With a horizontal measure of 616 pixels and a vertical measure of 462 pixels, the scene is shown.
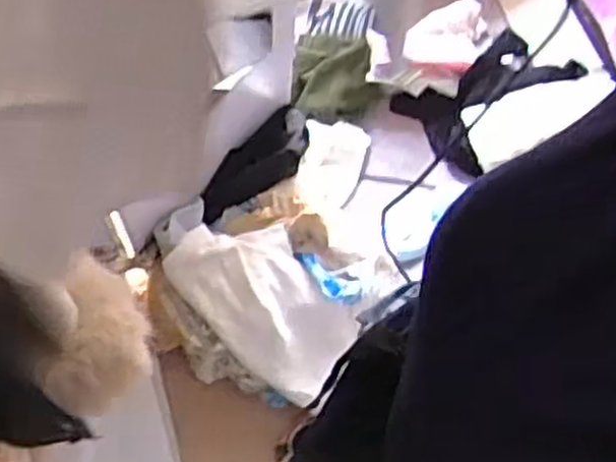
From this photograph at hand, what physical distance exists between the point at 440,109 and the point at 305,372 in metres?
0.696

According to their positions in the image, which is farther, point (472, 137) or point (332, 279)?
point (472, 137)

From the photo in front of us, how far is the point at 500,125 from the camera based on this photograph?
1733 mm

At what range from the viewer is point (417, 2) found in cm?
196.5

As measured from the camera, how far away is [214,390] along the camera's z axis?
1481mm

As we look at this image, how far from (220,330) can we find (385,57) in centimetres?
76.0

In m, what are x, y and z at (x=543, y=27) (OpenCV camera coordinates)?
(0.694, -0.598, 2.226)

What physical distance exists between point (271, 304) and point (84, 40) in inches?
38.74

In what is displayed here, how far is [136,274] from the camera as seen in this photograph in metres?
1.476

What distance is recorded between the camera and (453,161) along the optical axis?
171.1cm

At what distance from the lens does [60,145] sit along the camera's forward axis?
47.5cm

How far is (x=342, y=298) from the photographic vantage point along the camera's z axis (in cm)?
142.6

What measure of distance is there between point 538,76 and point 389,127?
378 mm

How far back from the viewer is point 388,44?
68.79 inches

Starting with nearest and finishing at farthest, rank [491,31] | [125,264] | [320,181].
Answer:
[125,264], [320,181], [491,31]

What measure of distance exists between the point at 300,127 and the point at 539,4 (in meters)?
1.005

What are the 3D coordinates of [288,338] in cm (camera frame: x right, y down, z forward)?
(-3.7, 19.8, 140.7)

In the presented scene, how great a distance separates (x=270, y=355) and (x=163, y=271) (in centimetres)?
25.2

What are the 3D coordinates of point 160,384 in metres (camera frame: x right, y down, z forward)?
(-0.279, 0.288, 1.434)

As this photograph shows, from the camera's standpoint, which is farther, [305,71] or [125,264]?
[305,71]

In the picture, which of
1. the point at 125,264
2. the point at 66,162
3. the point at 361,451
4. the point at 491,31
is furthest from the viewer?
the point at 491,31

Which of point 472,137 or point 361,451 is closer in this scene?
point 361,451

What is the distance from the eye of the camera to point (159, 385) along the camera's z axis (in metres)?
1.433
